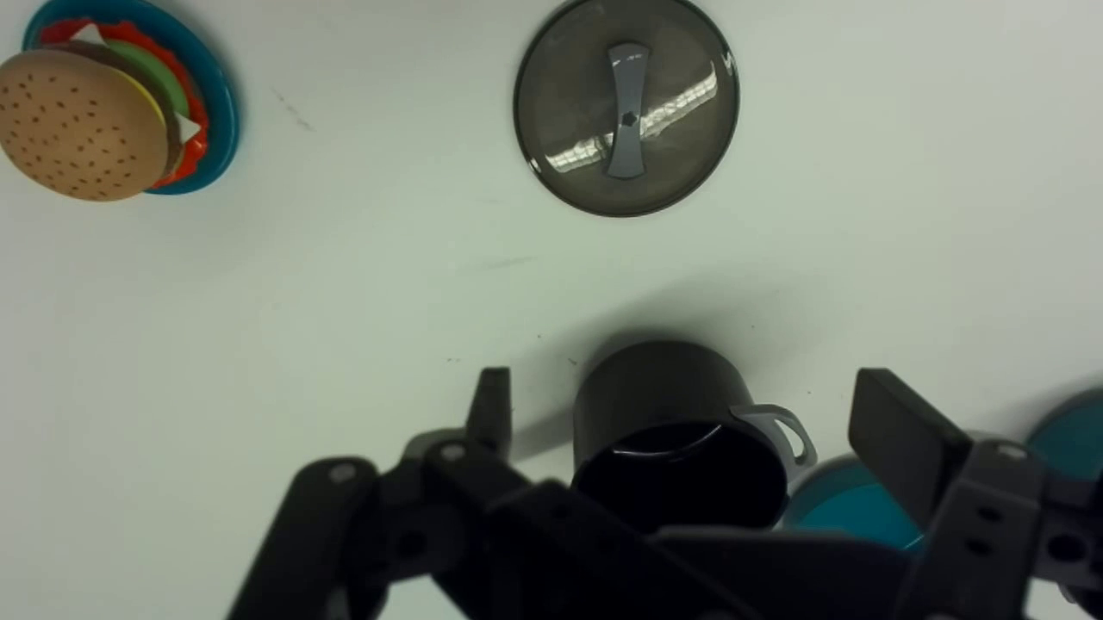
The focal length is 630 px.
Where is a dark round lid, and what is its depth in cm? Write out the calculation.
Pixel: (626, 106)
Edges: (515, 108), (737, 108)
Apparent size = 737 - 515 = 222 px
Real size ~ 11.1 cm
Depth = focal length * real size / apparent size = 630 * 11.1 / 222 = 31.5 cm
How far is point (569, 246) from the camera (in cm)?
35.7
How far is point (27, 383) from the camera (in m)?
0.410
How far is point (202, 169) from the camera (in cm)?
32.5
